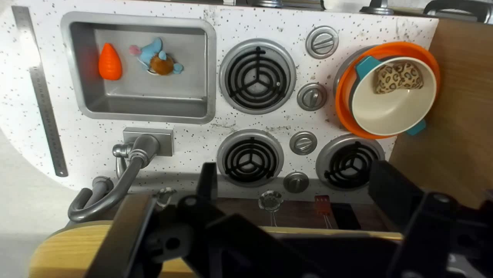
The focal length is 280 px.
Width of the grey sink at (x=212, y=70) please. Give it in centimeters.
Around 25.7 cm, I'd say.

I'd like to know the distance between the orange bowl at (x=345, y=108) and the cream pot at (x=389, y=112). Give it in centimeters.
I get 8.9 cm.

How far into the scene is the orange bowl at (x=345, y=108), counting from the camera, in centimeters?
46.4 cm or so.

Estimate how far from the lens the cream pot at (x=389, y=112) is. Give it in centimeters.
That's 48.9 cm.

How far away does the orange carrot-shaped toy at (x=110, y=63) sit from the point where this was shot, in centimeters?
The orange carrot-shaped toy at (x=110, y=63) sits about 54.0 cm away.

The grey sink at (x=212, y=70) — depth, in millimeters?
Its depth is about 495 mm.

